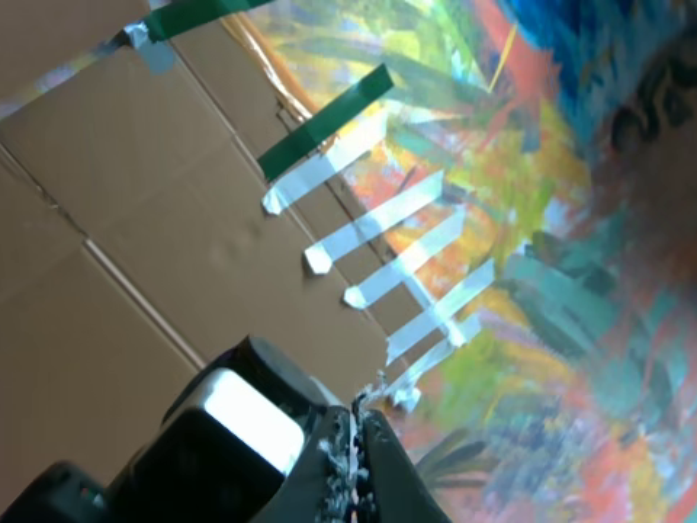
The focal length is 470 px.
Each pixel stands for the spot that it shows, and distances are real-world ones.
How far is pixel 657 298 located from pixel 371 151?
0.898 metres

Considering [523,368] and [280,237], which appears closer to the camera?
[280,237]

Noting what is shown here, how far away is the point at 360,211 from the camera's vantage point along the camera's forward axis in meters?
0.942

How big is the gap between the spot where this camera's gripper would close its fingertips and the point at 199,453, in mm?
77

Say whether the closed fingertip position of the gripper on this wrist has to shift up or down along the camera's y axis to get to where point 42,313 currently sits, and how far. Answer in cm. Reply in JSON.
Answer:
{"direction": "down", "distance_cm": 5.1}

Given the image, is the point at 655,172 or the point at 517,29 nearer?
the point at 517,29

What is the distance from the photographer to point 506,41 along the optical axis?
1022 millimetres

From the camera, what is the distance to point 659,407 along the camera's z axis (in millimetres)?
1289

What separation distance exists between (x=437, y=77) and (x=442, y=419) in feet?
2.440

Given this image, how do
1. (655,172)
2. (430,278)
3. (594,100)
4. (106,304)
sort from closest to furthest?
(106,304) < (430,278) < (594,100) < (655,172)

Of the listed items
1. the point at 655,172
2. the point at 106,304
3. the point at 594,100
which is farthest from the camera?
the point at 655,172

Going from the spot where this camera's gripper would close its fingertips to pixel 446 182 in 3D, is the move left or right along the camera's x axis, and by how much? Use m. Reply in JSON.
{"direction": "right", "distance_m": 0.208}

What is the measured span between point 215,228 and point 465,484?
0.819 metres

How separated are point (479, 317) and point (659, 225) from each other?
58.6 centimetres

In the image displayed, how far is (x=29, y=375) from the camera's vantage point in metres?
0.784

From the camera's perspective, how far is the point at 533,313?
1.114 m

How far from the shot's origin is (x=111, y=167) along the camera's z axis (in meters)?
0.788

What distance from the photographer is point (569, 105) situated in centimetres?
109.0

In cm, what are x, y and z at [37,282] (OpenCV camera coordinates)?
(-50.4, 3.4, 77.2)

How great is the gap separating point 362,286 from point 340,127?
12.48 inches

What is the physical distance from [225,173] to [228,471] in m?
0.756

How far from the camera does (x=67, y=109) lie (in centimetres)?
76.1

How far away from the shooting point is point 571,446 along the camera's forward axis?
120.3 cm

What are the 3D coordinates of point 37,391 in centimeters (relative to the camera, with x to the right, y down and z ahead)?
(-51.8, 21.6, 79.1)

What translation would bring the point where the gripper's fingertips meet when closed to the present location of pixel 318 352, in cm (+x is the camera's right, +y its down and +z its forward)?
(-6.0, 14.6, 84.6)

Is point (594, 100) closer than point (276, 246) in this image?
No

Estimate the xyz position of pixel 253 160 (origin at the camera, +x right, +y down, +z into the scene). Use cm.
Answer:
(-17.2, -18.3, 86.1)
